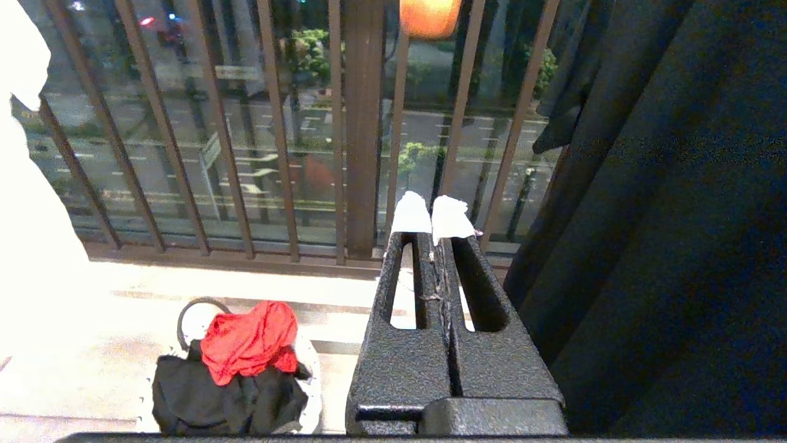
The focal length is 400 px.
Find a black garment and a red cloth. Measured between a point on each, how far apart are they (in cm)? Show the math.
Black garment: at (244, 408), depth ~ 81.2 cm
Red cloth: at (247, 340), depth ~ 87.3 cm
Offset in the image plane ~ 12.3 cm
Depth offset = 87.3 - 81.2 = 6.1 cm
Total distance = sqrt(offset in the image plane**2 + depth offset**2) = sqrt(12.3**2 + 6.1**2) = 13.7 cm
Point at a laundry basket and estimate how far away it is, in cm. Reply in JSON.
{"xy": [198, 312], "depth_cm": 96.7}
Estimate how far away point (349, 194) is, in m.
1.010
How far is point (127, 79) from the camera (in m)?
0.861
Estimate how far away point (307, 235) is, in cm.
113.3
